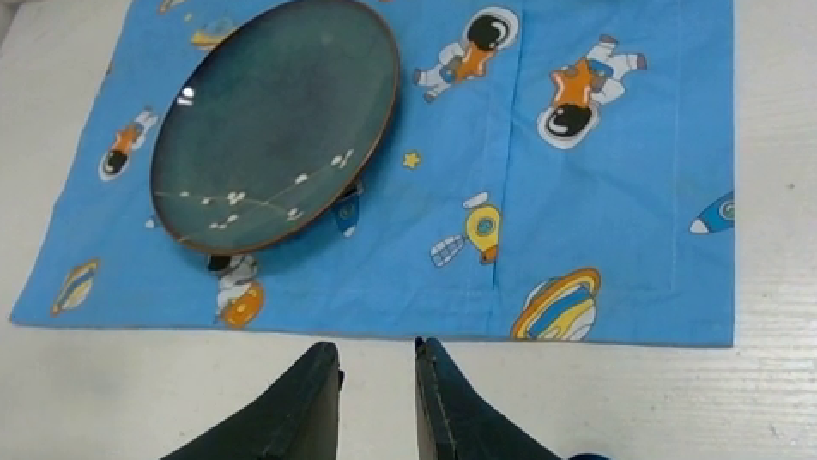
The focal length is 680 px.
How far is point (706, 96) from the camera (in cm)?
36.4
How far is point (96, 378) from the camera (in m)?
0.50
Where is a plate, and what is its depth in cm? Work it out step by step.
Position in the image: (272, 129)
Opposite edges: (169, 230), (380, 19)
Apparent size = √((380 − 169)² + (230 − 19)²) = 298 px
Real size ≈ 21.0 cm
Depth = focal length × real size ÷ apparent size = 680 × 21.0 ÷ 298 = 47.9 cm
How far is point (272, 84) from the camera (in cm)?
52.2
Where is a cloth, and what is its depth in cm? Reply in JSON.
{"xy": [543, 194], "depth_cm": 38.6}
